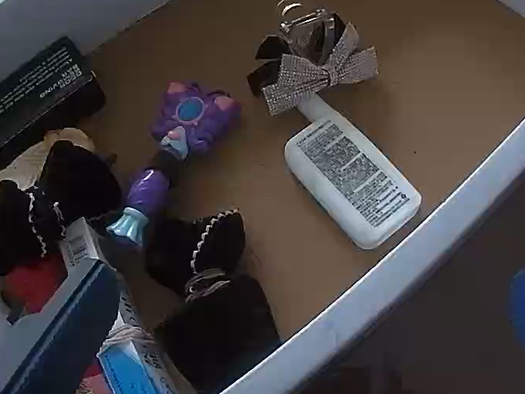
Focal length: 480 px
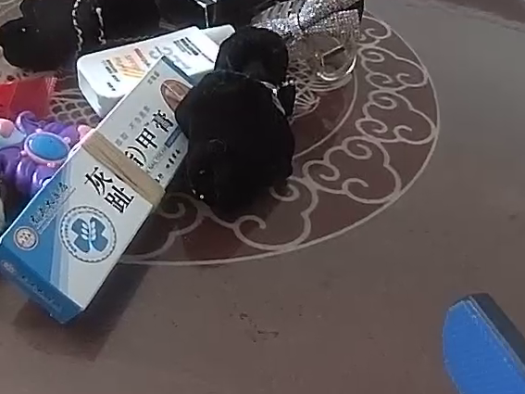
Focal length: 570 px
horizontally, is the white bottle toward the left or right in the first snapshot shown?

Right

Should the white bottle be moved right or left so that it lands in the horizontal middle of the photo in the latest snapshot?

Right

